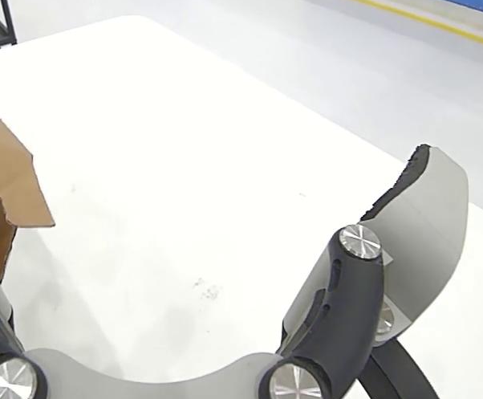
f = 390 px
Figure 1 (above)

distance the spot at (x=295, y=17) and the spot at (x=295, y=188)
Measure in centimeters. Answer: 217.7cm
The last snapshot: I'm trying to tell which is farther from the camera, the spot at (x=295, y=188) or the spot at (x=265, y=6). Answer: the spot at (x=265, y=6)
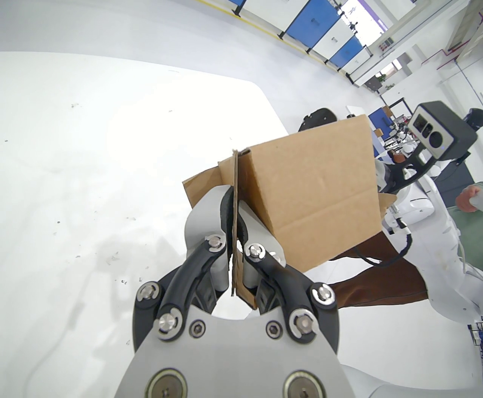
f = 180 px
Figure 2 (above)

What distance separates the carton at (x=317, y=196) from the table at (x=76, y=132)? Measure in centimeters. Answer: 36.2cm
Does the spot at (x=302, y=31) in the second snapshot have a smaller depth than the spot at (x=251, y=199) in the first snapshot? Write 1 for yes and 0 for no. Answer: 0
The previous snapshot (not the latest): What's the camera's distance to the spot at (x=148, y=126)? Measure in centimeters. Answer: 51.9cm
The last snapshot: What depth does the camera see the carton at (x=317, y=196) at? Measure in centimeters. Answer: 10.5cm
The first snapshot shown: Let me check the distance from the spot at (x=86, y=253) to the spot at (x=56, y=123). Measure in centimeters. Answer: 22.3cm
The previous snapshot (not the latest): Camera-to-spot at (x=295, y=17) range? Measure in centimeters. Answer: 233.8cm
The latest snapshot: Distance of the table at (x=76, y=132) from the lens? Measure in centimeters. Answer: 27.4cm
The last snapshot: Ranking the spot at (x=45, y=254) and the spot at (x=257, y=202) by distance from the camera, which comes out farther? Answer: the spot at (x=45, y=254)
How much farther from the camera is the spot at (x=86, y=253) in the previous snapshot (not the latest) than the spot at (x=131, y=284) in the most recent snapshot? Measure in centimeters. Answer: 13.3cm
